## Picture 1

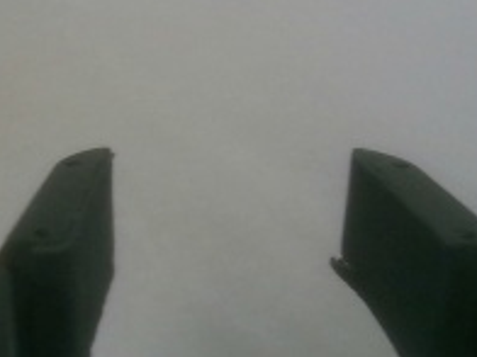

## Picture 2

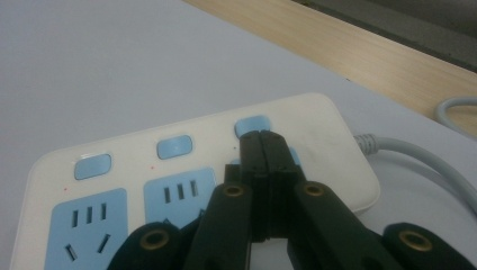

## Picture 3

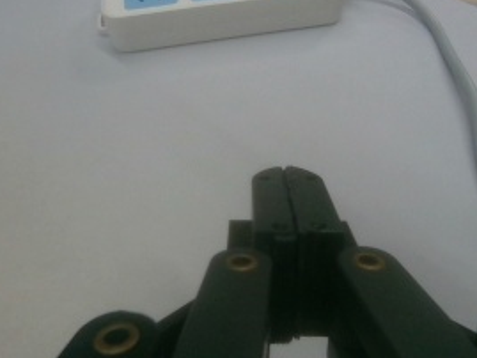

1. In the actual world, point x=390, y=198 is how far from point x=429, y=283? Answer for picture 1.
15 millimeters.
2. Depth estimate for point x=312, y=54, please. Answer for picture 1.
228 millimeters.
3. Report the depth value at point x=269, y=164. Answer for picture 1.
195 millimeters.
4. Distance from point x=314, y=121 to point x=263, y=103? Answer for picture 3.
34 millimeters.
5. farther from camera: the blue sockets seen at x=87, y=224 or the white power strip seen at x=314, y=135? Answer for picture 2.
The white power strip.
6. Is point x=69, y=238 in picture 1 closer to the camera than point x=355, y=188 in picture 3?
Yes.
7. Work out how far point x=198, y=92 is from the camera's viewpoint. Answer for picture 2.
190 millimeters.
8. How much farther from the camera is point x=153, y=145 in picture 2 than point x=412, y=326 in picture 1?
48 millimeters.
